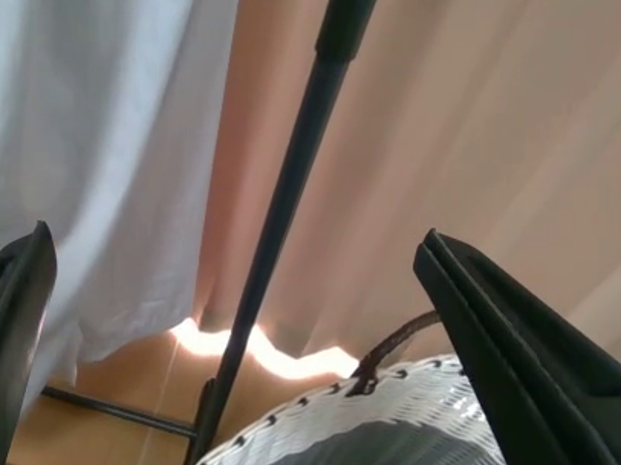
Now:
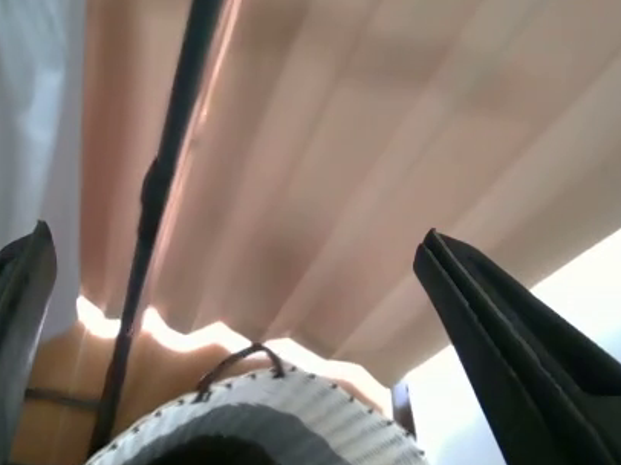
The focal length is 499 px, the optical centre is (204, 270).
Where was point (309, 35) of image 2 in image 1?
out of view
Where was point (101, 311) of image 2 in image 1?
[196, 323]
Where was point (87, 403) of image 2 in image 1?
[177, 426]
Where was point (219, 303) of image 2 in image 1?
[338, 325]
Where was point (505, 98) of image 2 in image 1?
out of view
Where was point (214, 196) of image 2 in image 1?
[350, 162]
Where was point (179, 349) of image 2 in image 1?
[286, 375]
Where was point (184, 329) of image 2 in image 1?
[294, 352]
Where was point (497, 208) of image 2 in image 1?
out of view
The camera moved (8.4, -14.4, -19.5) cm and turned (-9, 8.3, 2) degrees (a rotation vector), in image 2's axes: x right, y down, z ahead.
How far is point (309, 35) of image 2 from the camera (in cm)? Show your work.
Match in image 1: out of view, so can't triangulate
Estimated depth ≈ 65.9 cm
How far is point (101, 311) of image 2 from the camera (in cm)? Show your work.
Match in image 1: (196, 323)
Lens distortion: small
With the camera's turn undone = (196, 323) rotated by (9, -8.3, -2) degrees = (124, 246)
Parallax in y = 246 - 311 = -65 px
Pixels from centre = 246 - 270 = -24 px
Depth = (focal length × move down - pixels from centre × move ahead) / parallax = (499 × (-14.4) - (-24) × (-19.5)) / (-65) = (-7185.6 - 468) / (-65) = -7653.6 / (-65) = 117.7 cm
